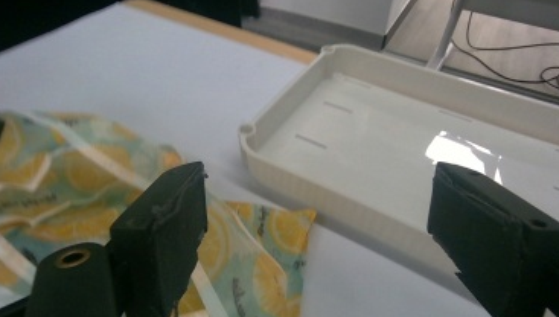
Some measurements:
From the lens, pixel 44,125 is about 23.0 cm away.
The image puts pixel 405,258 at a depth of 24.7 cm.
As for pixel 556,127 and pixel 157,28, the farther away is pixel 157,28.
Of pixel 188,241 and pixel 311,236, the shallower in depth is pixel 188,241.
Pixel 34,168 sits 23.1 cm from the camera.
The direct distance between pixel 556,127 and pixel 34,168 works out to 44.9 cm.
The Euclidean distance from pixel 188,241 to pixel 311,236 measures 18.9 cm.
